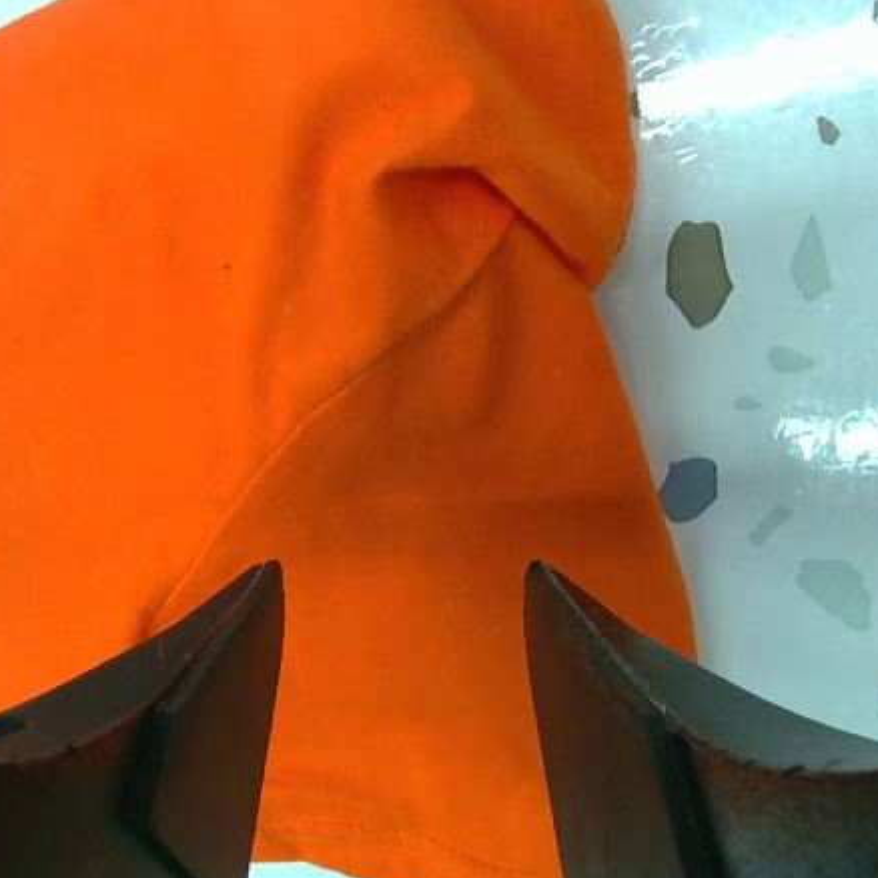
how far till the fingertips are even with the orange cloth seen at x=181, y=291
6.2 cm
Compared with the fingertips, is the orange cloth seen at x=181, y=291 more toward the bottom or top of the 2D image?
top
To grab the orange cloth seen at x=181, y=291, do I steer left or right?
left
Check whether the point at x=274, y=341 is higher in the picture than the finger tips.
yes
